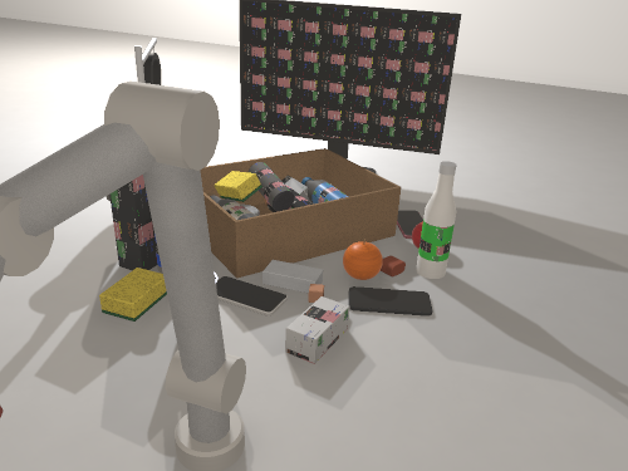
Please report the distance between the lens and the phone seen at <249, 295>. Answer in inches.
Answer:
Approximately 40.1 in
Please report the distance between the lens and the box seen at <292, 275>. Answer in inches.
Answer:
Approximately 41.4 in
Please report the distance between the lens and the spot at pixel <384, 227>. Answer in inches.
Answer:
Approximately 49.6 in
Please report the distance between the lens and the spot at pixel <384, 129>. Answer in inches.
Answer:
Approximately 60.0 in
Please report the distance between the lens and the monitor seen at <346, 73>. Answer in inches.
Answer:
Approximately 58.6 in
